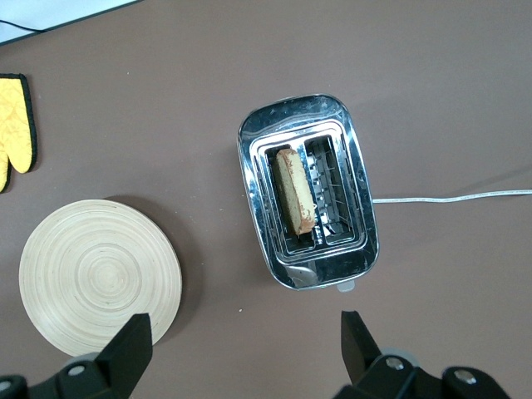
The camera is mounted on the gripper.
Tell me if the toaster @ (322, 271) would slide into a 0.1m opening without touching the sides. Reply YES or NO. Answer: NO
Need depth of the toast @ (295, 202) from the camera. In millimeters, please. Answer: 388mm
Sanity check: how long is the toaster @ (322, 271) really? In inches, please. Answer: 9.7in
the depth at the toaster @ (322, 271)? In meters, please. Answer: 0.416m
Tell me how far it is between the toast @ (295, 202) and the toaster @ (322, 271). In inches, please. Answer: 4.0in
